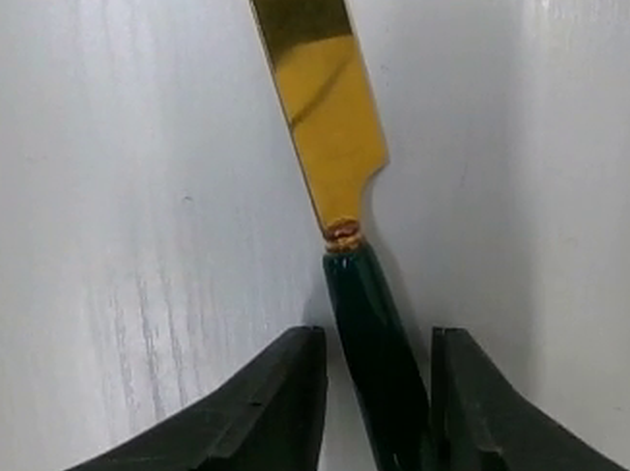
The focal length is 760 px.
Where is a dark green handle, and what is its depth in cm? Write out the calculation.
Location: (381, 363)
Edge pixels: (369, 439), (428, 422)
Size in pixels = √((428 − 369)² + (439 − 422)²) = 61 px
True size ≈ 1.2 cm
Depth = focal length × true size ÷ size in pixels = 760 × 1.2 ÷ 61 = 15.0 cm
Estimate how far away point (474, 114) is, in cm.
13.6
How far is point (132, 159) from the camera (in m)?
0.140
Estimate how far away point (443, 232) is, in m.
0.142
